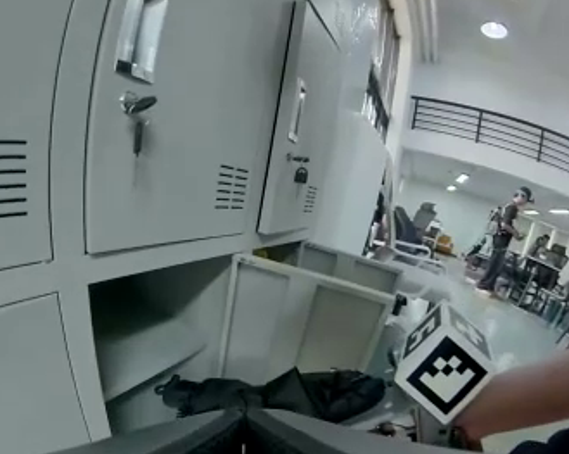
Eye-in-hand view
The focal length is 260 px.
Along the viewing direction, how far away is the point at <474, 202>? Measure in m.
Around 5.853 meters.
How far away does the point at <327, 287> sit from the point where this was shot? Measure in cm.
It's 38.8 centimeters away.
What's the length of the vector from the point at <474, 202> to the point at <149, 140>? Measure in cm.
That's roughly 733.0 centimeters.
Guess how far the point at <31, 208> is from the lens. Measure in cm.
That's 15.3 centimeters.
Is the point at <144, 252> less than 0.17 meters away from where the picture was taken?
no
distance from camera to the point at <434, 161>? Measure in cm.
626.9 centimeters.
